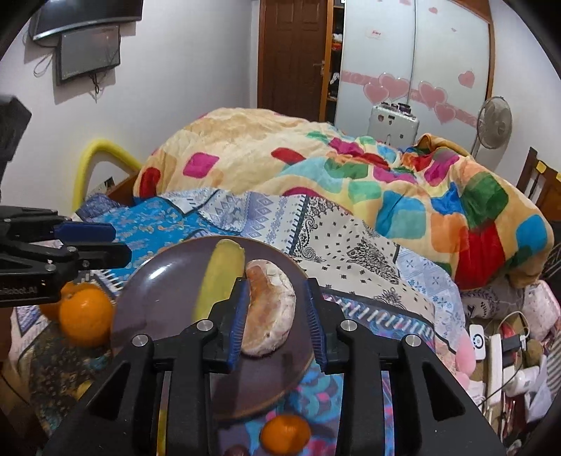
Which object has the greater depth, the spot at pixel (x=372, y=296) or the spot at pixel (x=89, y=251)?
The spot at pixel (x=372, y=296).

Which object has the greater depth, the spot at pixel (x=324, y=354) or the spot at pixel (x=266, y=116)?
The spot at pixel (x=266, y=116).

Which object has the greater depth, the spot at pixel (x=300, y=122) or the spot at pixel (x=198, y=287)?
The spot at pixel (x=300, y=122).

